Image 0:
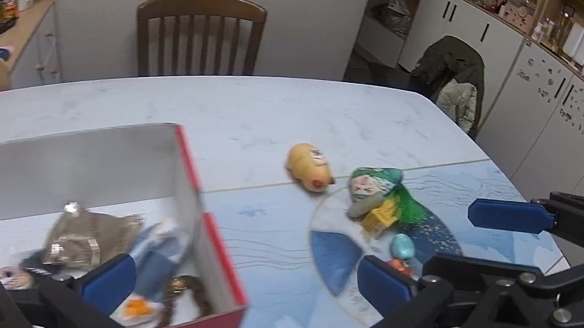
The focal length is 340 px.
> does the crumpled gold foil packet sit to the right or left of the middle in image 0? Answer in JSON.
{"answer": "left"}
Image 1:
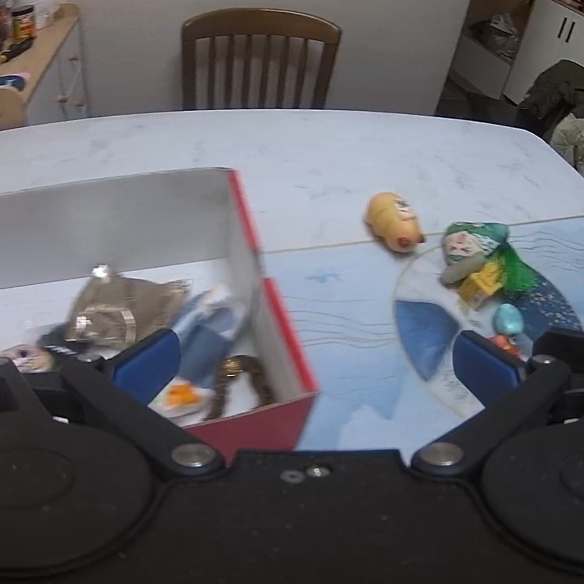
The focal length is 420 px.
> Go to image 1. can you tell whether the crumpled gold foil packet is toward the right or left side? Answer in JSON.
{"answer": "left"}
